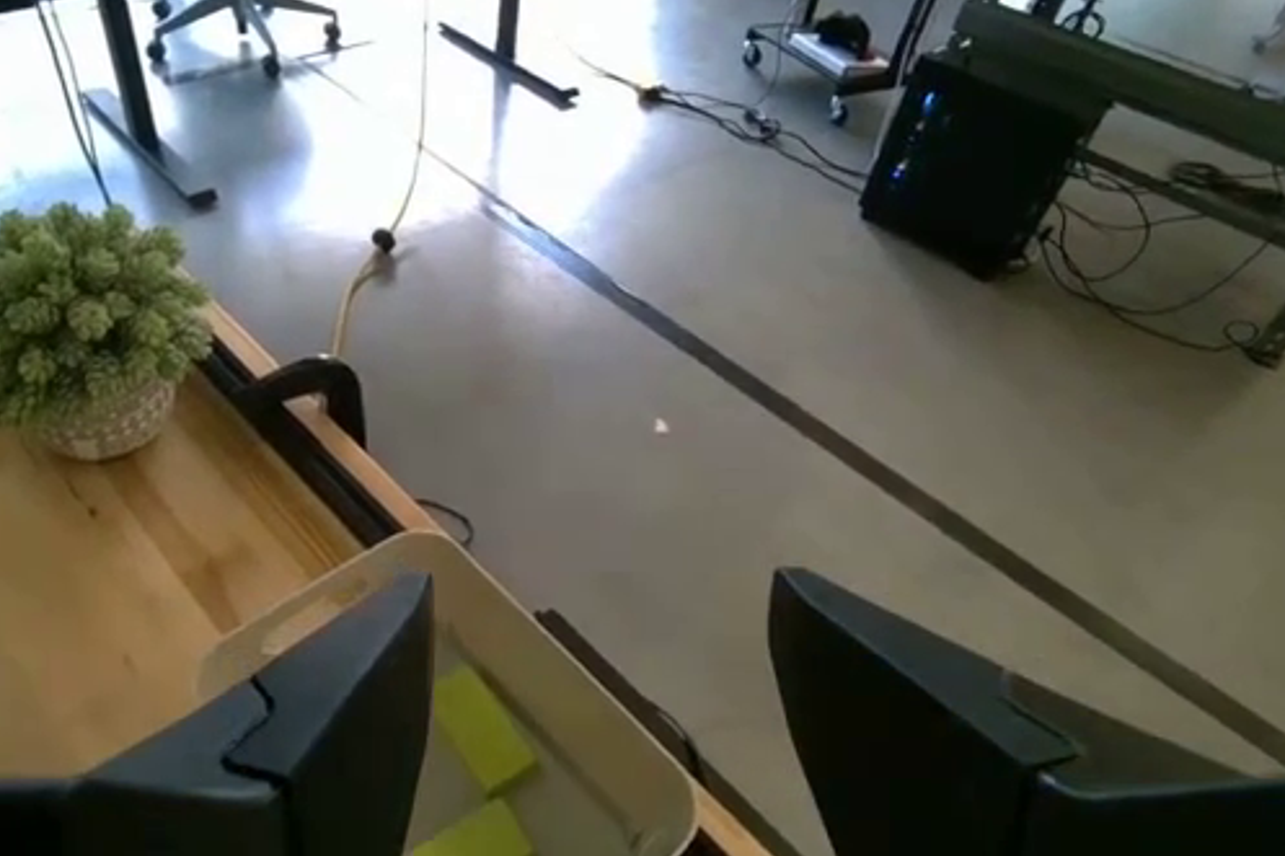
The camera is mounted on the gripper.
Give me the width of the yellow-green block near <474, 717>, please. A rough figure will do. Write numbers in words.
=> Three centimetres.
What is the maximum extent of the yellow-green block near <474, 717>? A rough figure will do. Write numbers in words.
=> Six centimetres.
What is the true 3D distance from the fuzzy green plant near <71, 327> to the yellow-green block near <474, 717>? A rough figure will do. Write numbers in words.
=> Thirty centimetres.
